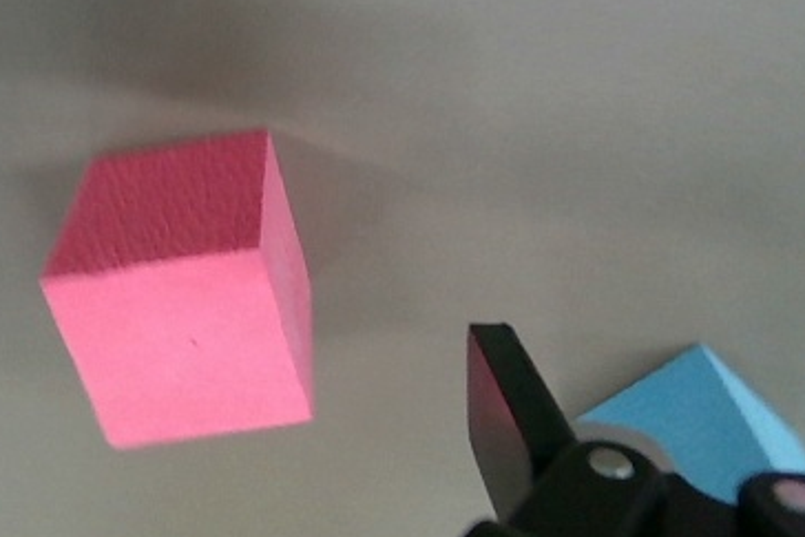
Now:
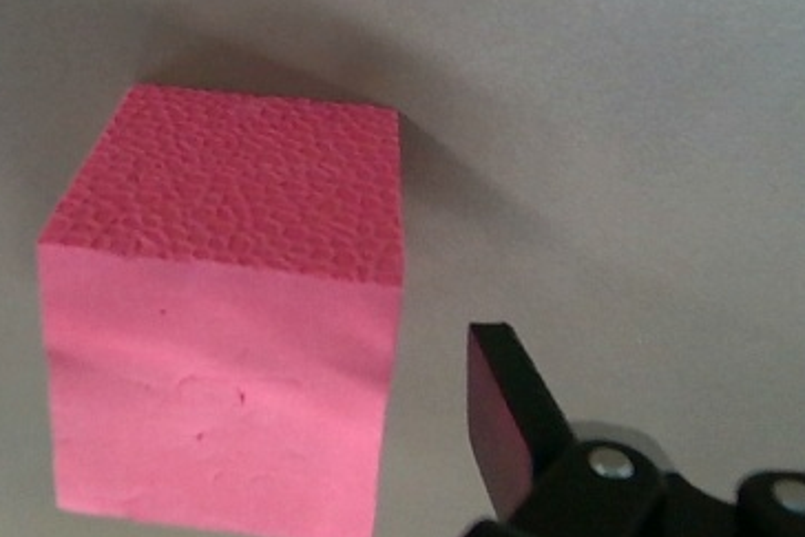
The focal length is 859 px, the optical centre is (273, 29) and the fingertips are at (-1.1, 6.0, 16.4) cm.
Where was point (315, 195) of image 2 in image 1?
[209, 205]
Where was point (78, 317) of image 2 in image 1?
[77, 319]
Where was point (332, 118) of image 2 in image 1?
[224, 148]
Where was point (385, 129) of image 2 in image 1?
[259, 147]
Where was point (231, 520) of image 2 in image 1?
[218, 424]
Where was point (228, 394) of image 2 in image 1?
[187, 344]
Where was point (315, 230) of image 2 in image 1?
[208, 228]
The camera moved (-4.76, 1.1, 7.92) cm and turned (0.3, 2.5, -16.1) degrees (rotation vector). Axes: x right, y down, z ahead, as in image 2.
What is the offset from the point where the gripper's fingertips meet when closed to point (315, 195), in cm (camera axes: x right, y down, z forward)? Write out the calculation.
Match in image 1: (209, 205)
Lens distortion: small
Without the rotation = (209, 205) rotated by (-0.3, -2.5, 16.1) degrees = (124, 181)
Disparity in x = 124 − 315 = -191 px
Pixels from centre = 124 − 273 = -149 px
Depth = (focal length × move right − pixels from centre × move ahead) / disparity = (859 × (-4.76) − (-149) × 7.92) / (-191) = (-4088.84 − (-1180.08)) / (-191) = -2908.76 / (-191) = 15.2 cm
Right of the camera = (x − centre x) × depth / focal length = (315 − 273) × 15.2 / 859 = 0.7 cm
Down from the camera = (y − centre y) × depth / focal length = (195 − 29) × 15.2 / 859 = 2.9 cm
Offset = (right, down, depth) − fingertips = (0.7, 2.9, 15.2) − (-1.1, 6.0, 16.4) = (1.8, -3.1, -1.2) cm
Is that point where the fingertips would close? no
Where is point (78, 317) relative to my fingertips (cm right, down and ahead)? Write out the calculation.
Match in image 1: (77, 319)
Lens distortion: small
Without the rotation = (77, 319) rotated by (-0.3, -2.5, 16.1) degrees = (-38, 256)
Disparity in x = -38 − 78 = -116 px
Pixels from centre = -38 − 273 = -311 px
Depth = (focal length × move right − pixels from centre × move ahead) / disparity = (859 × (-4.76) − (-311) × 7.92) / (-116) = (-4088.84 − (-2463.12)) / (-116) = -1625.72 / (-116) = 14.0 cm
Right of the camera = (x − centre x) × depth / focal length = (78 − 273) × 14.0 / 859 = -3.2 cm
Down from the camera = (y − centre y) × depth / focal length = (317 − 29) × 14.0 / 859 = 4.7 cm
Offset = (right, down, depth) − fingertips = (-3.2, 4.7, 14.0) − (-1.1, 6.0, 16.4) = (-2.1, -1.3, -2.4) cm
Is that point where the fingertips would close? maybe
